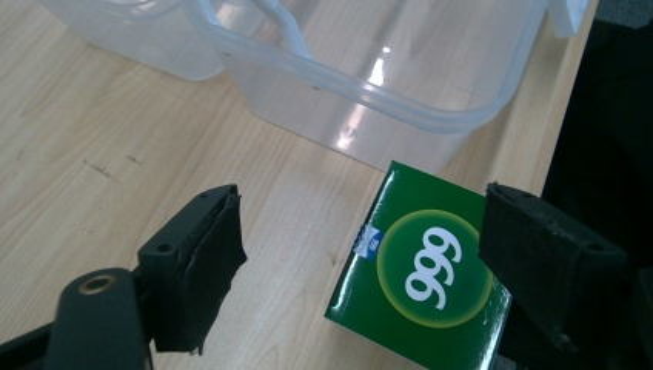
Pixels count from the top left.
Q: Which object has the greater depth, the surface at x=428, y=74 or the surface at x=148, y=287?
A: The surface at x=428, y=74
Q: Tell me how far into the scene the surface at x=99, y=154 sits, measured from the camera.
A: 26.5 centimetres
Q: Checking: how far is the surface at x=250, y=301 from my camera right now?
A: 22.8 centimetres
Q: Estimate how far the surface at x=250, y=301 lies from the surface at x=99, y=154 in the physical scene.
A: 17.0 centimetres
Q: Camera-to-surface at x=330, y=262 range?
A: 23.2 centimetres
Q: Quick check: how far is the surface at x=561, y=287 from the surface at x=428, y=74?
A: 24.3 centimetres
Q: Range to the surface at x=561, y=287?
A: 7.0 centimetres
